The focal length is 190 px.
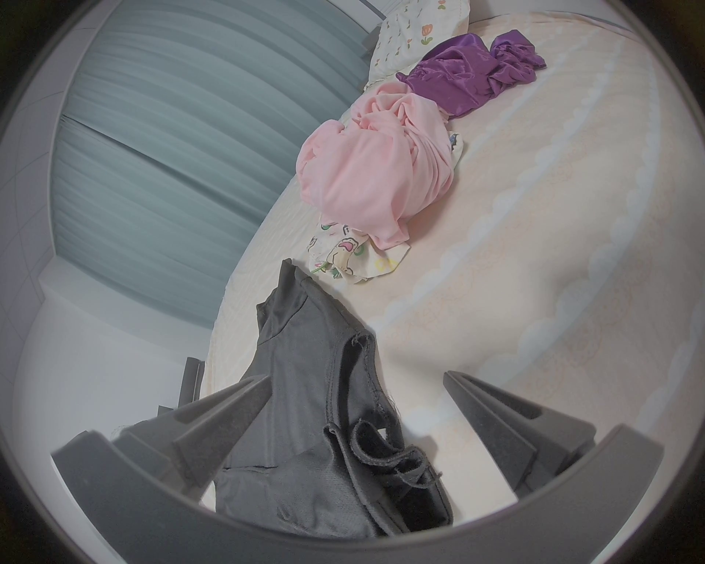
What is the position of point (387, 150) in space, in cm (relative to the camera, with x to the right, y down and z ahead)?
(2.3, -8.8, 11.0)

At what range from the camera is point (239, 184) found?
1225 millimetres

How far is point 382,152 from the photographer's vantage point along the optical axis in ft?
0.37

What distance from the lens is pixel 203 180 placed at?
3.666ft

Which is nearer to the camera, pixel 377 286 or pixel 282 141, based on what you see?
pixel 377 286

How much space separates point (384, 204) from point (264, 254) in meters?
0.61

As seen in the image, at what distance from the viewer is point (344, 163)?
124 millimetres

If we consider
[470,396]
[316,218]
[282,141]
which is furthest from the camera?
[282,141]

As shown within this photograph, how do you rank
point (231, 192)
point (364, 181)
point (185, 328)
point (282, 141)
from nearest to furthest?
point (364, 181), point (282, 141), point (231, 192), point (185, 328)

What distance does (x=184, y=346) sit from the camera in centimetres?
177.5

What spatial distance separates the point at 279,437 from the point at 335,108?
1.63 meters

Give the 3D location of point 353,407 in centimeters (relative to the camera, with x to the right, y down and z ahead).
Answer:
(0.1, 10.1, 13.7)

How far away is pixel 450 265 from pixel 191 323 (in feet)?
9.67

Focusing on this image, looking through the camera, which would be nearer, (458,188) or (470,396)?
(470,396)

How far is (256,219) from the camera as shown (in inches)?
56.93

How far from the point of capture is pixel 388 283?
166 mm

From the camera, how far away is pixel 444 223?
0.15m

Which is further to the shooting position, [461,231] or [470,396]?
[461,231]

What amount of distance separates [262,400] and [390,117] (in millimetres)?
200

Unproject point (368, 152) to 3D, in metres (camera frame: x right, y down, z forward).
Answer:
(0.012, -0.089, 0.115)

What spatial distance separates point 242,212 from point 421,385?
67.32 inches

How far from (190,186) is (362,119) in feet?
5.63

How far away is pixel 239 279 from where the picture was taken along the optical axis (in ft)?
2.81
